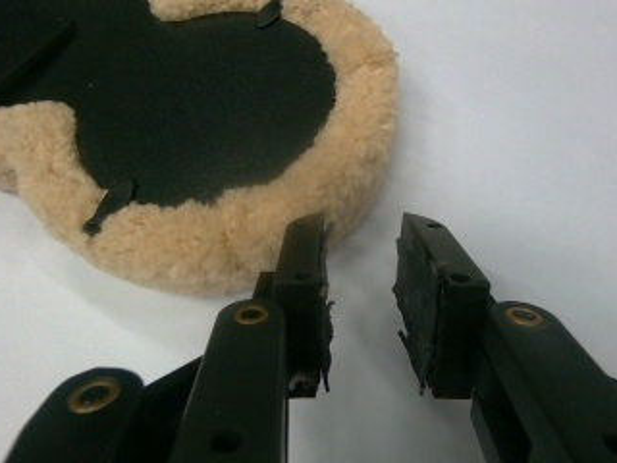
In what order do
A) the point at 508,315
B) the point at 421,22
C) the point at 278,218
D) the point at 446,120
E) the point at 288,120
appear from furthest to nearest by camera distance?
1. the point at 421,22
2. the point at 446,120
3. the point at 288,120
4. the point at 278,218
5. the point at 508,315

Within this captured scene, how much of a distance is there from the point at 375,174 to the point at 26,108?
12.4 cm

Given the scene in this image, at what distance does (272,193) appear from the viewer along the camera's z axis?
119 mm

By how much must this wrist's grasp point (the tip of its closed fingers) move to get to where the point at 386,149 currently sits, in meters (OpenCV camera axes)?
(0.011, -0.031, 0.011)

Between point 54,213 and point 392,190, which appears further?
point 392,190

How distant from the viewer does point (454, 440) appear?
0.110m

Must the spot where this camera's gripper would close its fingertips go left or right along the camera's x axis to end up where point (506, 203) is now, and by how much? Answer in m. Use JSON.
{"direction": "right", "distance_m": 0.055}

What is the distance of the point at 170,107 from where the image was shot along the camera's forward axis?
143 mm

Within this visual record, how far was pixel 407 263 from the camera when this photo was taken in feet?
0.307

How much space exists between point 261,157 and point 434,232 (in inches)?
2.42

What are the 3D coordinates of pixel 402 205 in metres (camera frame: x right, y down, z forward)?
(0.033, -0.009, 0.145)

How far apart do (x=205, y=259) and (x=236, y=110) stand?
53mm

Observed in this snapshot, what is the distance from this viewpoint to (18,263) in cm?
15.3

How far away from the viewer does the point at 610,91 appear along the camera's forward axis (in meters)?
0.157

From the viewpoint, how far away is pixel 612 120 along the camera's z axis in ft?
0.494

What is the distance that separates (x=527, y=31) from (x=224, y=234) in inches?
6.24

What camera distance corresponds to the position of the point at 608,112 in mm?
152

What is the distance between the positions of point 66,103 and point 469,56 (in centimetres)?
15.8

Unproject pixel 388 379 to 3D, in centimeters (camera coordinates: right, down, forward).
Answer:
(2.3, 4.2, 11.9)

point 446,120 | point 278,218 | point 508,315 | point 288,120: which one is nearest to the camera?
point 508,315

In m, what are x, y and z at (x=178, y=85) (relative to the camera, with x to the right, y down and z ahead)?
(-0.045, -0.051, 0.148)

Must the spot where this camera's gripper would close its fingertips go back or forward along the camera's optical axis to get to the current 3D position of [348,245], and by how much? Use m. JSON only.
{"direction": "forward", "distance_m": 0.028}

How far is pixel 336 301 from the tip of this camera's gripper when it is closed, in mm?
25

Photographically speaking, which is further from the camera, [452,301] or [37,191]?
[37,191]

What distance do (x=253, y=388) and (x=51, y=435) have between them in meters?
0.025

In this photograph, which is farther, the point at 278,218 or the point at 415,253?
the point at 278,218

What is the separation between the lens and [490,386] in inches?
2.72
